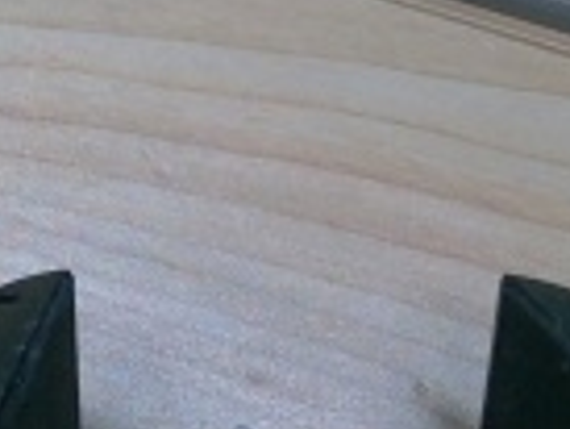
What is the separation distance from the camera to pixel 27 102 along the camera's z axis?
0.14m

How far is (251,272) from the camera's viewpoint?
12.5 centimetres

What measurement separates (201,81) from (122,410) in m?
0.06

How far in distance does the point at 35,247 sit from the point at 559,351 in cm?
7.3

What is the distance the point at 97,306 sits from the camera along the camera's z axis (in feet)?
0.40

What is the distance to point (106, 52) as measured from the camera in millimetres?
146

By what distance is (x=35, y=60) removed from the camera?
14.4 cm

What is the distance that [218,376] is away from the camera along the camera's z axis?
0.12m

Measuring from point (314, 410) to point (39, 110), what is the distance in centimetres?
6.3

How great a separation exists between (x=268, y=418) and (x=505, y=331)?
3.4 cm

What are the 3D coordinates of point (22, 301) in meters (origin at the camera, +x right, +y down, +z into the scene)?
(-0.026, 0.009, 0.089)

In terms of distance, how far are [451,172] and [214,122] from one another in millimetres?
36

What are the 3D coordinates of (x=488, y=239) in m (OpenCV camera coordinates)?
(0.028, 0.004, 0.131)

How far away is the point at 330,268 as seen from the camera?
0.13 m

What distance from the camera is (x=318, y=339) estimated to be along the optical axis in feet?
0.39

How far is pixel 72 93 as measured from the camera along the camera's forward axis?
141 mm

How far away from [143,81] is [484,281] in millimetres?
60

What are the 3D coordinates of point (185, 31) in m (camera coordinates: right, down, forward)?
(-0.016, -0.029, 0.149)
